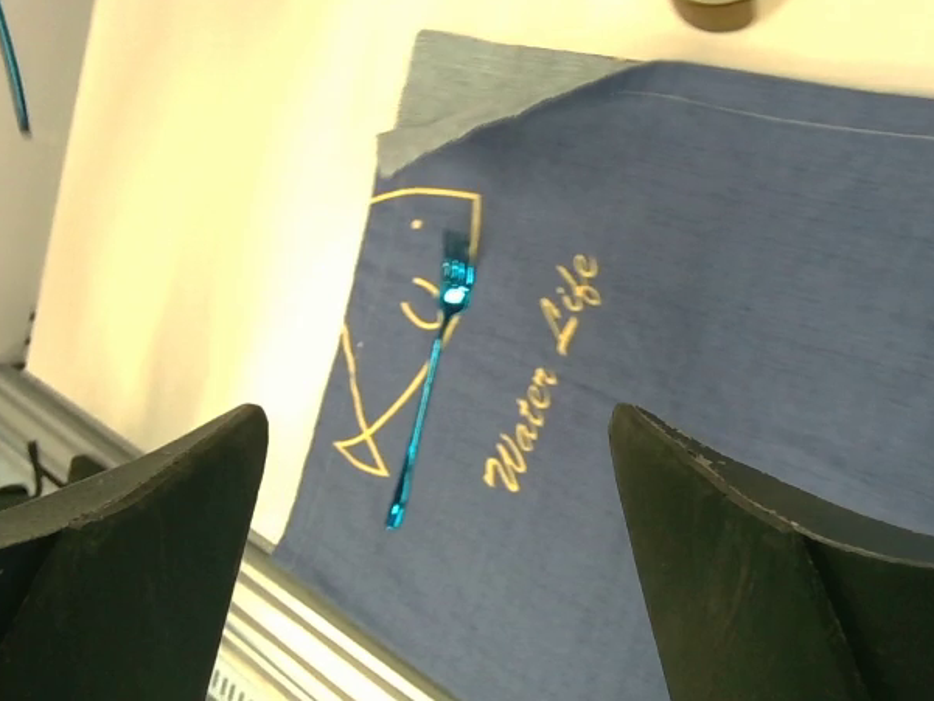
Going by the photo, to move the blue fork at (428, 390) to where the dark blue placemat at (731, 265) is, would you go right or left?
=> right
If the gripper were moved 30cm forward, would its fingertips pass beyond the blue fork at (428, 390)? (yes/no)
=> yes
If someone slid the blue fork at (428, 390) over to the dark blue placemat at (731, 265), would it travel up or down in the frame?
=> up
